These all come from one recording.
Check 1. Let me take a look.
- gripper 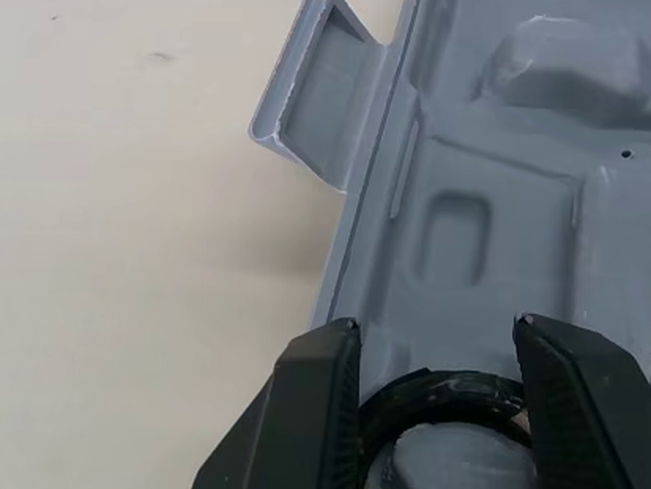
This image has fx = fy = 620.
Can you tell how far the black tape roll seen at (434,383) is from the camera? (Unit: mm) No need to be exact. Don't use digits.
one hundred two millimetres

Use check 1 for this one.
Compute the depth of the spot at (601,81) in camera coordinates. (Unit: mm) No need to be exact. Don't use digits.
one hundred twenty-six millimetres

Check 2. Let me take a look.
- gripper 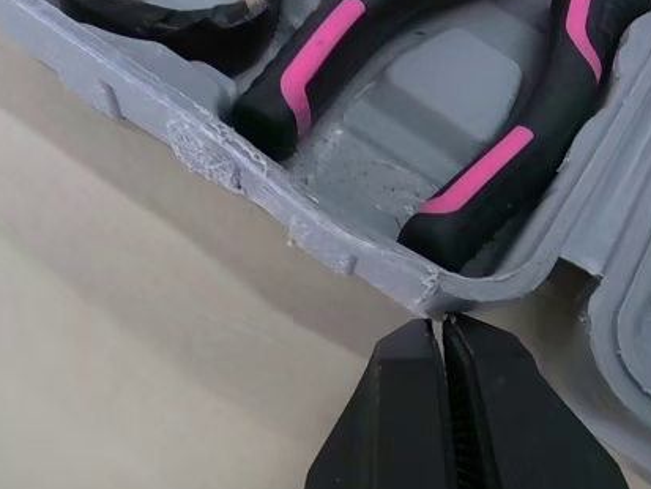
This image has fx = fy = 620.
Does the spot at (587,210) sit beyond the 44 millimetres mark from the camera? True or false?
true

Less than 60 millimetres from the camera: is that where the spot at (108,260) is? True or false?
false

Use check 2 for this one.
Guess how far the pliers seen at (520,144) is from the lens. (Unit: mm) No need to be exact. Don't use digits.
one hundred ten millimetres

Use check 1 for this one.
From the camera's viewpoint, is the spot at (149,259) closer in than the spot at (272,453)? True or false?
false

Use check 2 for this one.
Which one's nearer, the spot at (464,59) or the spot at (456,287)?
the spot at (456,287)

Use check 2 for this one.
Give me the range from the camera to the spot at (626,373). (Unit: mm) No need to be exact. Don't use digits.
eighty-eight millimetres

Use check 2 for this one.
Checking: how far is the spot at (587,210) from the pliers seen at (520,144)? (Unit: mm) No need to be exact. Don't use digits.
seventeen millimetres

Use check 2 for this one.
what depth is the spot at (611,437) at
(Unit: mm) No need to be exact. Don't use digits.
ninety-nine millimetres

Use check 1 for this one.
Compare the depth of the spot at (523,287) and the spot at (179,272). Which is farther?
the spot at (179,272)

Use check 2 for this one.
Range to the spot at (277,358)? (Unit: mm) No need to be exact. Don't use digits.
one hundred nine millimetres

